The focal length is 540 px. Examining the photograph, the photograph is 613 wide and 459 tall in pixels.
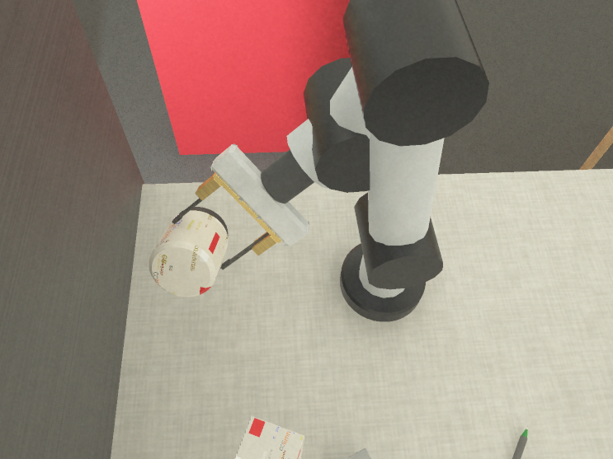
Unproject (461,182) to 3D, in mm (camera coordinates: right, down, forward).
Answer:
(300, -91, 1034)

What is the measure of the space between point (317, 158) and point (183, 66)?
1054 millimetres

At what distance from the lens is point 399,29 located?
1.424ft

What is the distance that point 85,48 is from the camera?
0.724m

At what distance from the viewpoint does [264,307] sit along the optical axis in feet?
2.927

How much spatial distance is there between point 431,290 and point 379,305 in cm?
11.2

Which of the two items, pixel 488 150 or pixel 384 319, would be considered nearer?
pixel 384 319

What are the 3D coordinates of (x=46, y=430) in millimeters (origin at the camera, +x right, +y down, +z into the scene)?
(-273, 211, 565)

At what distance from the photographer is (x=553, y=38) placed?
2.214 m

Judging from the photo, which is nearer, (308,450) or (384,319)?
(308,450)

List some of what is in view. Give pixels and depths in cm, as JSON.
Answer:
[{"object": "jar", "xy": [190, 253], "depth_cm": 67.6}]

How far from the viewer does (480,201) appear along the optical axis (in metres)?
1.013

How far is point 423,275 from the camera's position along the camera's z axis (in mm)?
767

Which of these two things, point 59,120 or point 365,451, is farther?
point 365,451

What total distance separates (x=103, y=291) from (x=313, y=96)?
409mm

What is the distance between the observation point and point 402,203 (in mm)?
623

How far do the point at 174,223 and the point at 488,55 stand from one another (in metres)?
1.837

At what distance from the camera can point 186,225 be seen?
2.329 feet
